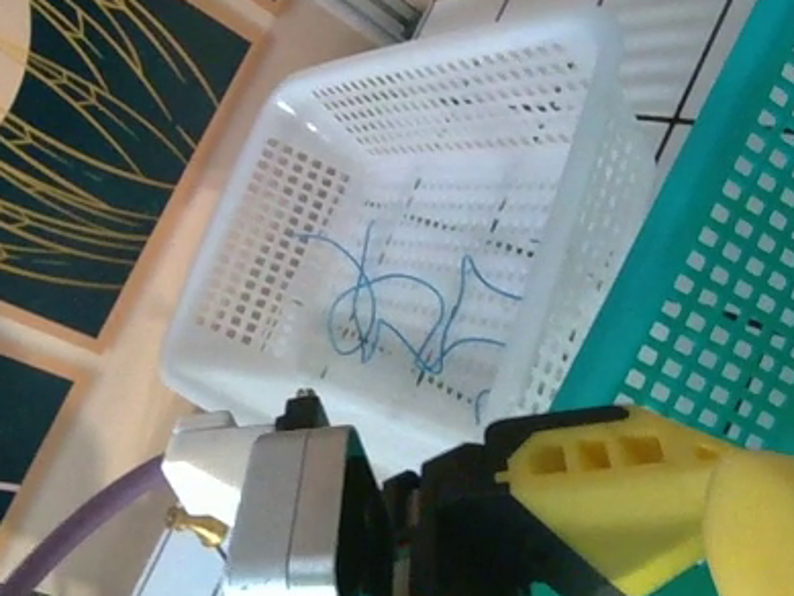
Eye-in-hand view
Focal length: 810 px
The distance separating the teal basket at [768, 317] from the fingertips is 12.0 in.
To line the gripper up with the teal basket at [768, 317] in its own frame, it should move 7.7 in right and 4.6 in down.
